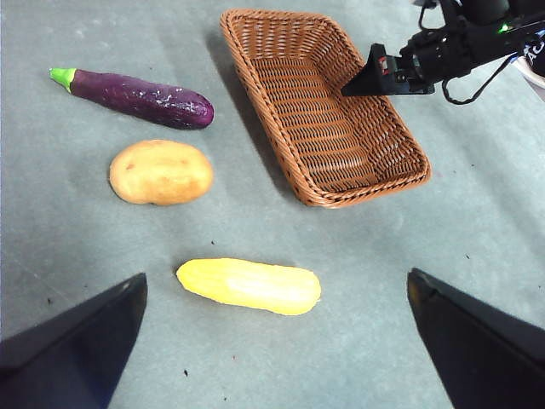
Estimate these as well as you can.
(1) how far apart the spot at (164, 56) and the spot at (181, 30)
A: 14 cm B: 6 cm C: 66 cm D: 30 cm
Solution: B
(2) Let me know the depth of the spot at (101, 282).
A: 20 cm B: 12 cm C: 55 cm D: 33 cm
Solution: D
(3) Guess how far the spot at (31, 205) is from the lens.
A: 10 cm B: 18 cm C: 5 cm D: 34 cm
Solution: D
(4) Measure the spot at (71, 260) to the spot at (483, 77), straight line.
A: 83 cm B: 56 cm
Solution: A
